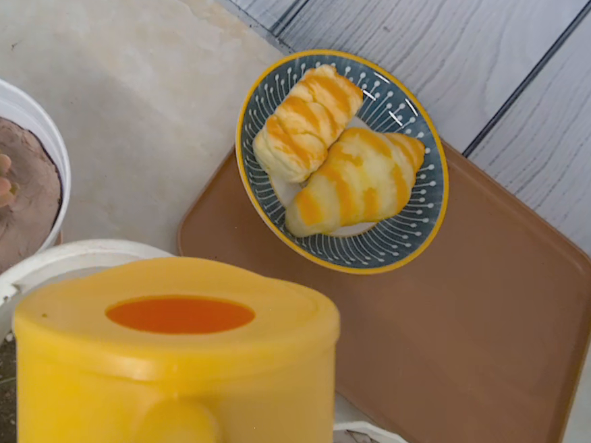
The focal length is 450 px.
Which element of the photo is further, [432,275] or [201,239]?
[432,275]

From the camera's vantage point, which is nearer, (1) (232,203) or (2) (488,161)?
(1) (232,203)

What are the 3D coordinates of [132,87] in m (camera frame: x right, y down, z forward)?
(-0.149, -0.114, 0.391)

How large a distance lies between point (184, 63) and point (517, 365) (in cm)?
38.3

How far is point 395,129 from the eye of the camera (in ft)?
1.38

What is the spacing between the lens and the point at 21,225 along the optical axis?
0.25 meters

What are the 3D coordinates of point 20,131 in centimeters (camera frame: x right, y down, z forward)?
(-18.1, -5.5, 26.6)

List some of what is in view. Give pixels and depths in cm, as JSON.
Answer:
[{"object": "brown tray", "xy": [451, 329], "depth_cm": 44.2}, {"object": "pastry plate", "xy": [343, 161], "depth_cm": 37.5}]

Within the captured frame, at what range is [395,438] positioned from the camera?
28.7 cm

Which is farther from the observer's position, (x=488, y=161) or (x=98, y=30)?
(x=488, y=161)

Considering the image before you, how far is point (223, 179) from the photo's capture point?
40.0 centimetres

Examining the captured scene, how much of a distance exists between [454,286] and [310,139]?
18.6 cm

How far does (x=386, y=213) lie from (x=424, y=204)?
0.04 meters

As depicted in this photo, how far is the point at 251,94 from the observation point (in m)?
0.39

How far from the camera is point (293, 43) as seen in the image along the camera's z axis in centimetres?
44.6

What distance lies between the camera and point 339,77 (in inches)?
15.53

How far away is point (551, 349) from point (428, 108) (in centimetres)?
22.2

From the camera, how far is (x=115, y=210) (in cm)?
36.5
